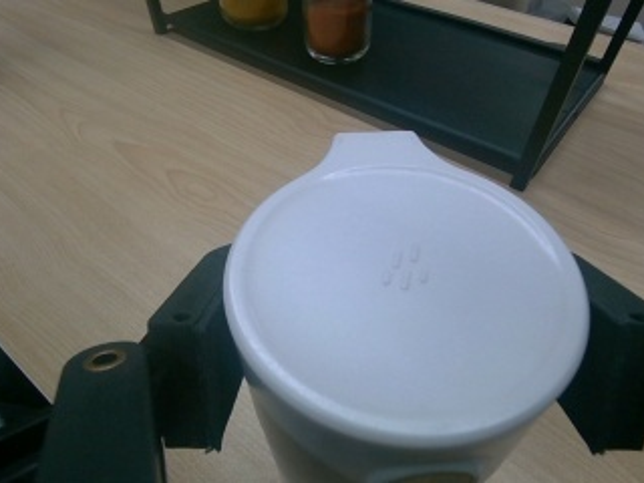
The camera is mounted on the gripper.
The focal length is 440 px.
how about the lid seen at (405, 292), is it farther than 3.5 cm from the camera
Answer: yes
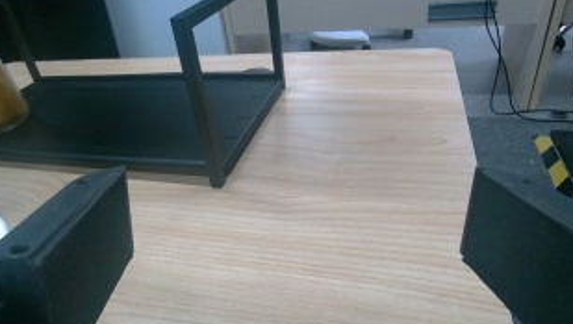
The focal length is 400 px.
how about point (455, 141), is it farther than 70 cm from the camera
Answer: no
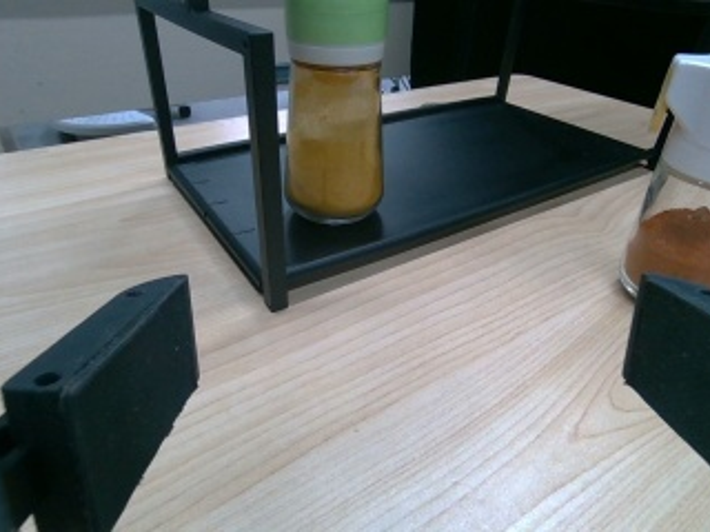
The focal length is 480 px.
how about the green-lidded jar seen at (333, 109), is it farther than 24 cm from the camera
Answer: yes
